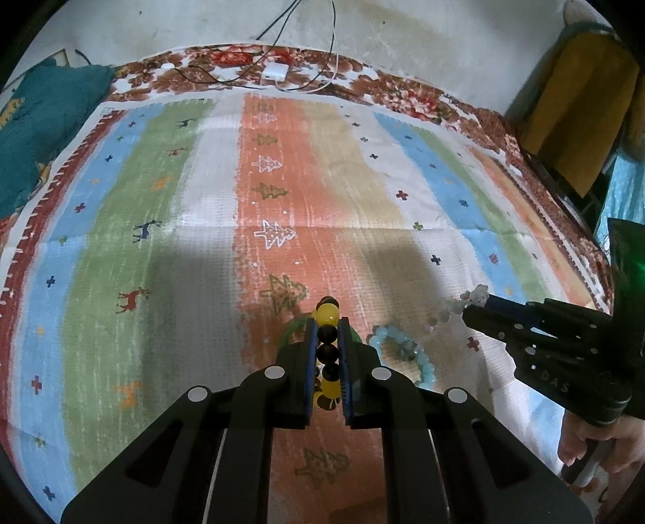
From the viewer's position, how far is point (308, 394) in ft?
0.241

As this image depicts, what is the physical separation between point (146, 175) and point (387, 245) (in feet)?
1.091

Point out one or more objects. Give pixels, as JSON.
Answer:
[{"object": "light blue bead bracelet", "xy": [403, 355]}, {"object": "green bangle", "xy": [291, 329]}]

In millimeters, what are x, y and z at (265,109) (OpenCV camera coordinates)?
(-123, -316, 417)

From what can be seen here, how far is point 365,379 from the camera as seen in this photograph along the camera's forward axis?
7.7cm

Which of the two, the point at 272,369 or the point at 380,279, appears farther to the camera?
the point at 380,279

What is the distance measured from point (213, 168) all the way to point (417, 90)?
861 millimetres

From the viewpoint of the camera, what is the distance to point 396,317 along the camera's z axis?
0.235 meters

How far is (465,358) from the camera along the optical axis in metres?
0.225

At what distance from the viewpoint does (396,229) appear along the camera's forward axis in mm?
309

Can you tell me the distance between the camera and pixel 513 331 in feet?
0.398

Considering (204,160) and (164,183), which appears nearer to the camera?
(164,183)

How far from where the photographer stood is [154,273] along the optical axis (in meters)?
0.191

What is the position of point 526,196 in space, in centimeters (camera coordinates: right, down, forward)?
(70.1, -24.5, 63.5)

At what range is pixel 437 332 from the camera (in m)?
0.237

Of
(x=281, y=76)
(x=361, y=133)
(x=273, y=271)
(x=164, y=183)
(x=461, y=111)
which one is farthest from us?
(x=461, y=111)

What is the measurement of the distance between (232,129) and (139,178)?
0.593ft

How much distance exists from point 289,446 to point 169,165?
356 mm
